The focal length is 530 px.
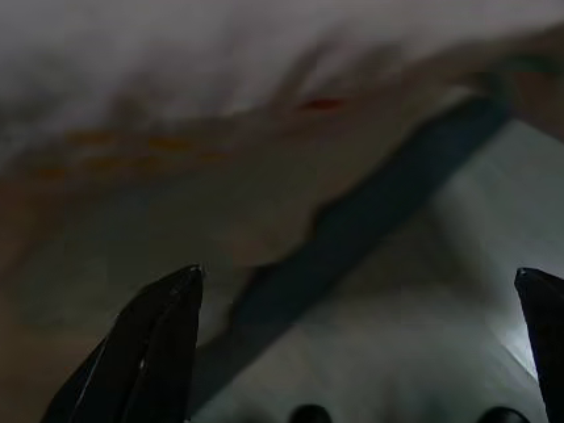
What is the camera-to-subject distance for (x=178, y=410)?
9.5 centimetres

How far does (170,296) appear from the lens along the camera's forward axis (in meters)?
0.097

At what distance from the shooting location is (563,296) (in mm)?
94

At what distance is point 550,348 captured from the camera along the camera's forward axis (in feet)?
0.313

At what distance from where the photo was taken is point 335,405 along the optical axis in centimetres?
67.6

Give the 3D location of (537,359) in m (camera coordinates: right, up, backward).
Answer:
(0.050, -0.029, -0.100)

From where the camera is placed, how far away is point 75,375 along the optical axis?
8.0 cm

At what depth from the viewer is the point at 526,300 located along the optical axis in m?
0.108

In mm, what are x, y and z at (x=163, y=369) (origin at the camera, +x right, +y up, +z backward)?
(-19, -26, -88)

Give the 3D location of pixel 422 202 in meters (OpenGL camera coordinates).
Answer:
(0.217, 0.013, -0.810)

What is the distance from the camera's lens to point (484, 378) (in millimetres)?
648

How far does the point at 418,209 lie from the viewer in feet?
2.651
